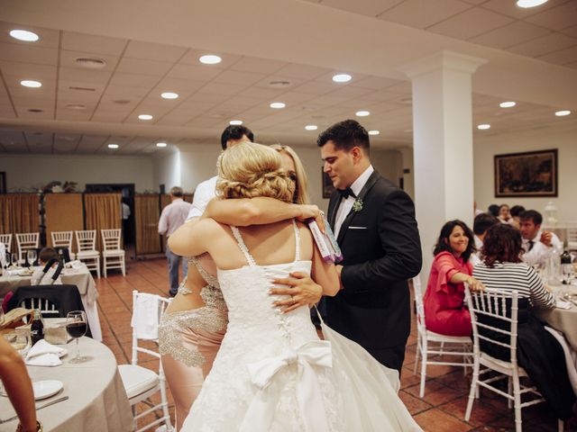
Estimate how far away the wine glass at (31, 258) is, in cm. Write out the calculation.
Edge pixels: (31, 248), (30, 266)
True size ≈ 20.2 cm
Size in the image = √((31 − 30)² + (266 − 248)²) = 18 px
Focal length ≈ 440 px
Distance = focal length × true size / size in the image = 440 × 20.2 / 18 = 493.8 cm
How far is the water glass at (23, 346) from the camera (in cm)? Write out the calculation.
Edge pixels: (23, 332), (23, 358)
True size ≈ 11.5 cm
Size in the image = 358 − 332 = 26 px
Distance = focal length × true size / size in the image = 440 × 11.5 / 26 = 194.6 cm
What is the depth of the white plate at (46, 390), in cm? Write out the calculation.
Edge pixels: (33, 391), (63, 386)
True size ≈ 10.9 cm
Size in the image = √((63 − 33)² + (391 − 386)²) = 30 px
Distance = focal length × true size / size in the image = 440 × 10.9 / 30 = 159.9 cm
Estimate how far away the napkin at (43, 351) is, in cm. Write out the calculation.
Edge pixels: (26, 353), (67, 353)
True size ≈ 17.6 cm
Size in the image = 67 − 26 = 41 px
Distance = focal length × true size / size in the image = 440 × 17.6 / 41 = 188.9 cm
